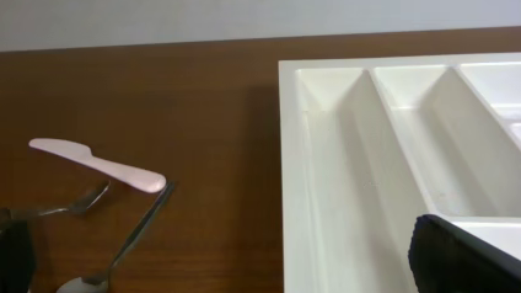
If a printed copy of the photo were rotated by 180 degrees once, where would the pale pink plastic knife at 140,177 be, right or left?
Right.
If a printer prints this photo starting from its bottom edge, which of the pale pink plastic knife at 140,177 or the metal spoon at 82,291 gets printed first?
The metal spoon.
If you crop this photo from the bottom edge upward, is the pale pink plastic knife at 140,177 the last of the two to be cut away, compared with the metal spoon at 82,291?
Yes.
